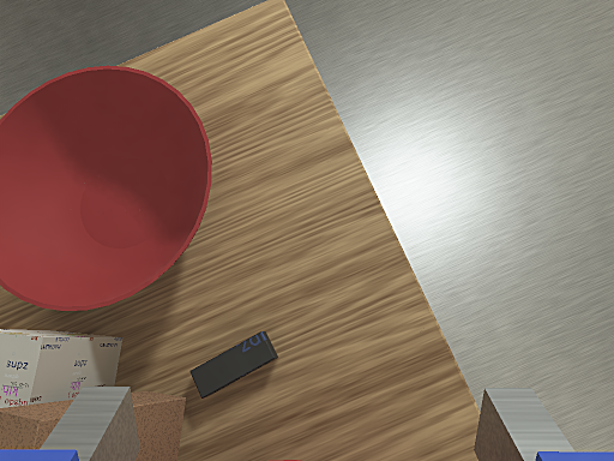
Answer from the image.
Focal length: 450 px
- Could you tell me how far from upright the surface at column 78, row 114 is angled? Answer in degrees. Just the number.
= 37
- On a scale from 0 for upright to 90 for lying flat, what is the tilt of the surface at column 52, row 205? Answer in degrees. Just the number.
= 52
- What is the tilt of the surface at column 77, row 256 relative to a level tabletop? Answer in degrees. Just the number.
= 37
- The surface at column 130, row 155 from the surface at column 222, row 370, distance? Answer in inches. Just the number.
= 8
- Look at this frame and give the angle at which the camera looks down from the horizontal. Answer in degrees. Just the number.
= 75
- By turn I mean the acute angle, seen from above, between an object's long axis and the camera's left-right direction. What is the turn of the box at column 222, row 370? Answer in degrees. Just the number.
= 28
